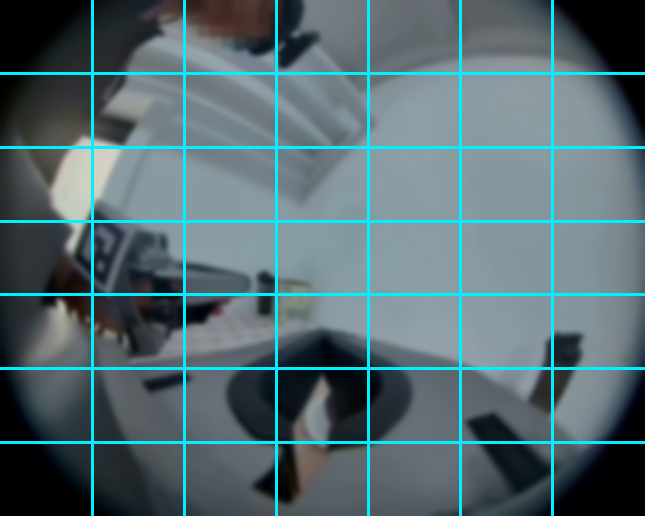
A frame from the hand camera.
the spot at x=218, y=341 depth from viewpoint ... 0.386 m.
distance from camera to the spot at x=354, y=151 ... 0.699 m.
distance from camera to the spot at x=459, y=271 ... 0.352 m.
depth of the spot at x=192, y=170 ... 0.534 m.
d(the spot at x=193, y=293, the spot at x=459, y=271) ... 0.567 m.
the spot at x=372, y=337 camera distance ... 0.512 m.
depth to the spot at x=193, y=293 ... 0.112 m.
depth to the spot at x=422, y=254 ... 0.436 m.
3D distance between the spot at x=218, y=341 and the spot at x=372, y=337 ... 0.528 m.
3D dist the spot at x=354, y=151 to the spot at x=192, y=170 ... 0.818 m.
